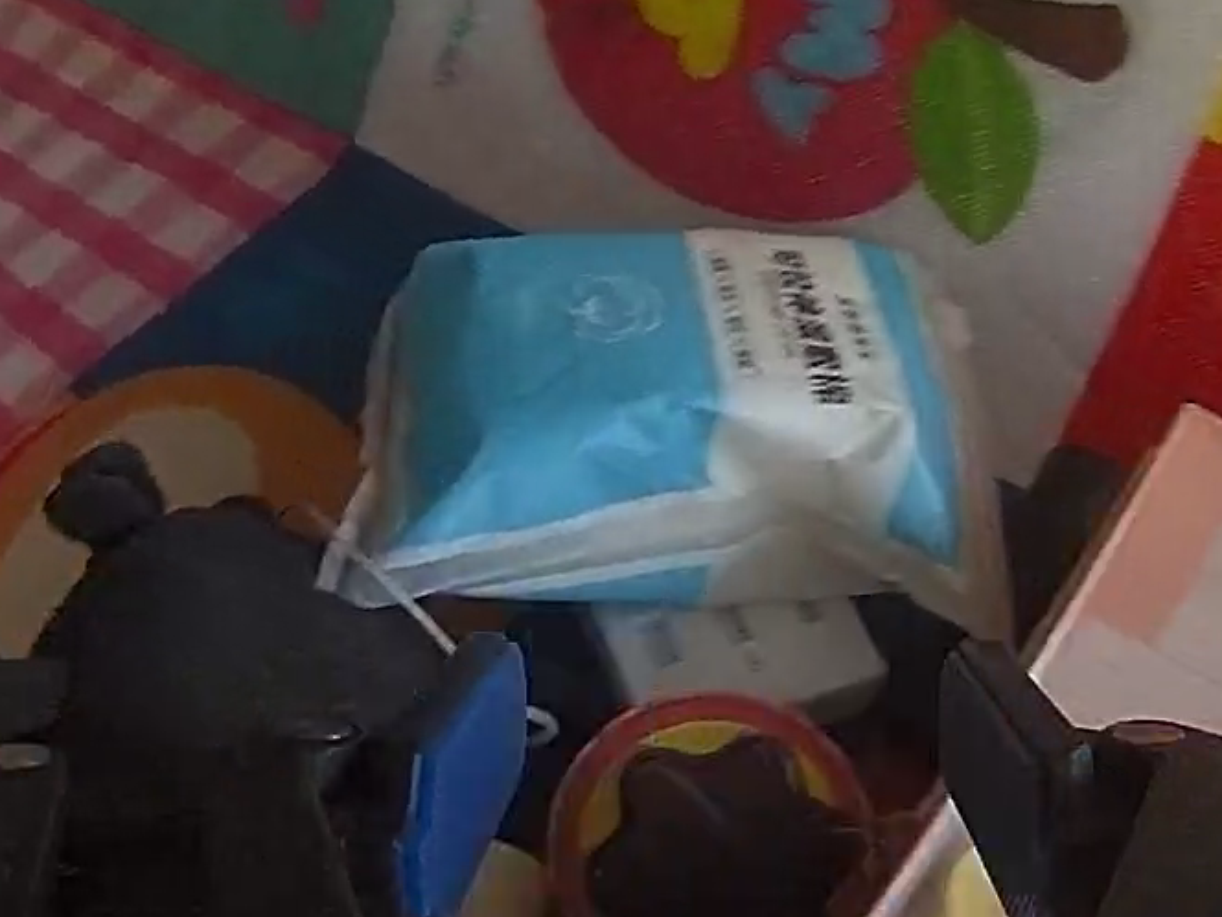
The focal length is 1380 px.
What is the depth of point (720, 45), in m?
0.315
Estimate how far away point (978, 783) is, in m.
0.113
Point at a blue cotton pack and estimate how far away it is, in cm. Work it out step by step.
Location: (724, 415)
Edges: (367, 408), (981, 438)
Size in pixels = √((981 - 367)² + (438 - 408)²) = 615 px
True size ≈ 11.2 cm
Depth = focal length × true size / size in pixels = 1380 × 11.2 / 615 = 25.1 cm
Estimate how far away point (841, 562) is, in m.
0.248
